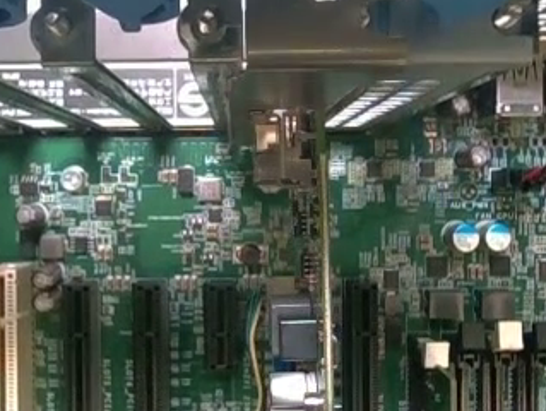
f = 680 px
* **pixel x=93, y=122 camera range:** 17.9 centimetres
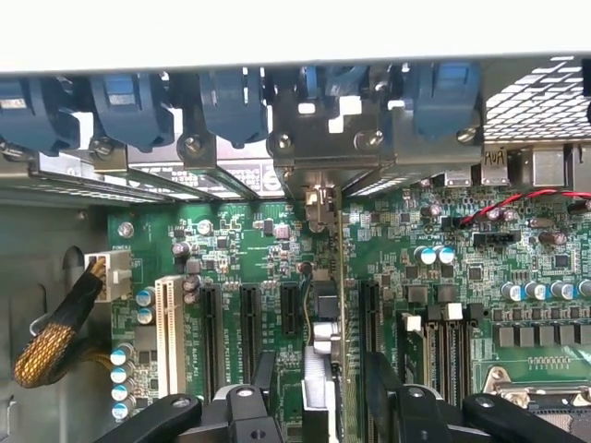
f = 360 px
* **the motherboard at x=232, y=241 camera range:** 19.0 centimetres
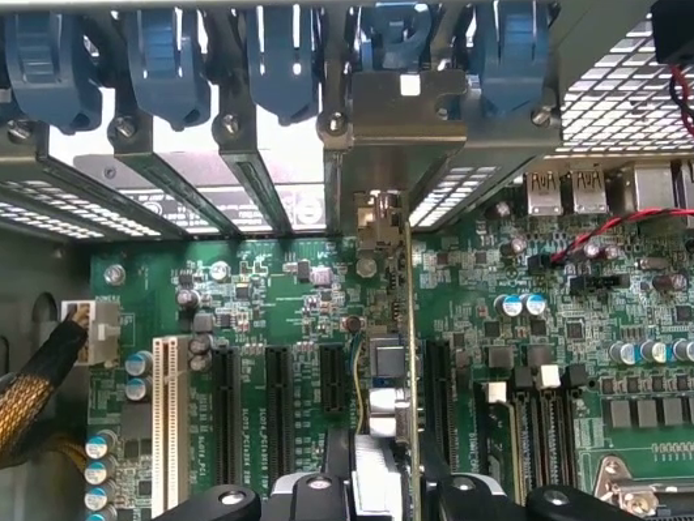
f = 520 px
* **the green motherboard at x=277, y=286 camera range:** 20.5 centimetres
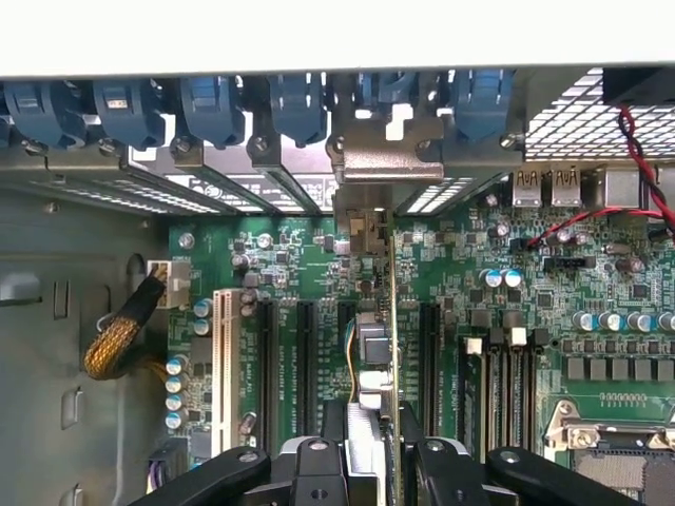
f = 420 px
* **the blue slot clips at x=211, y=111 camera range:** 9.3 centimetres
